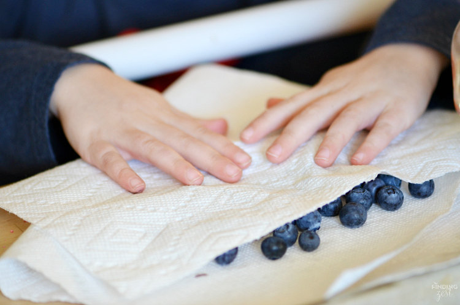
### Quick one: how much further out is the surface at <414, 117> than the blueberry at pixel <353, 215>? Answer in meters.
approx. 0.066 m

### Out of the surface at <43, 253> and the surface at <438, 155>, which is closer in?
the surface at <43, 253>

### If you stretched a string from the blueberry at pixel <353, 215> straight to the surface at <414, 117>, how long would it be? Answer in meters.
approx. 0.103 m

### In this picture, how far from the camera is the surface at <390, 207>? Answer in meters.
approx. 0.279 m

